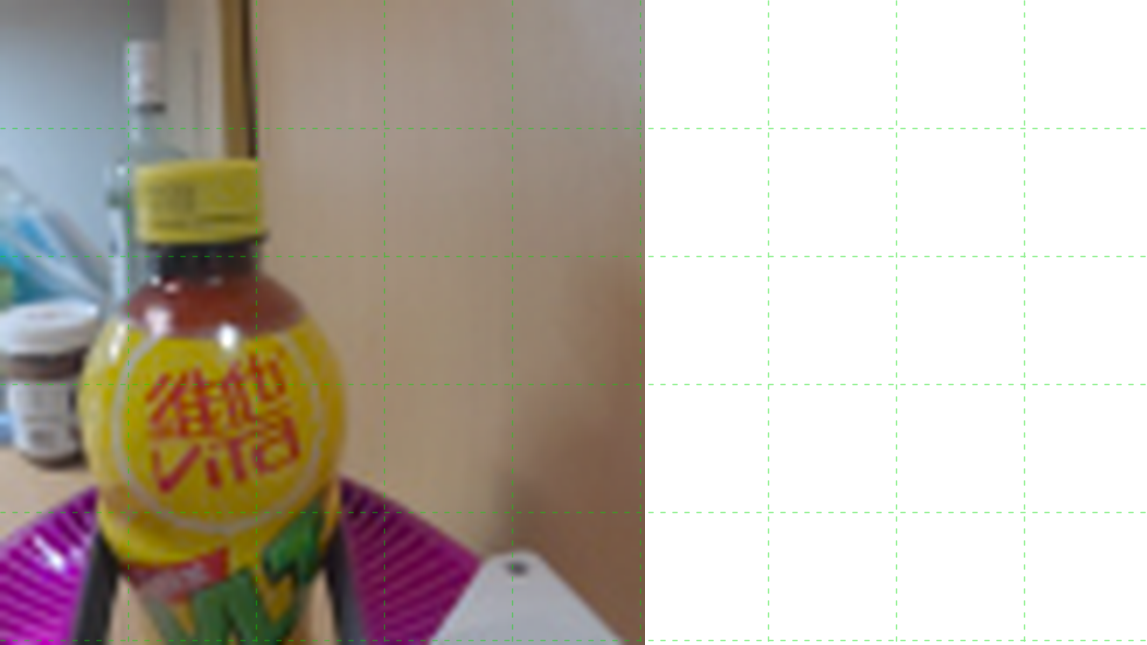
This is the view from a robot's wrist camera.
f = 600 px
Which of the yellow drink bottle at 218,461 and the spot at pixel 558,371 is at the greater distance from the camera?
The spot at pixel 558,371
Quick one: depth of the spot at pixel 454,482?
~243 millimeters
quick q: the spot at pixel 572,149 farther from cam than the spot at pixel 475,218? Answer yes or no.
No
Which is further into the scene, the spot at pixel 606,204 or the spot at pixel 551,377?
The spot at pixel 551,377
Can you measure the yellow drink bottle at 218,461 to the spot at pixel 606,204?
~122 millimeters
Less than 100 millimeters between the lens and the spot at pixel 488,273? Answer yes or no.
No
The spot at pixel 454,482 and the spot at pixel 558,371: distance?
~81 millimeters
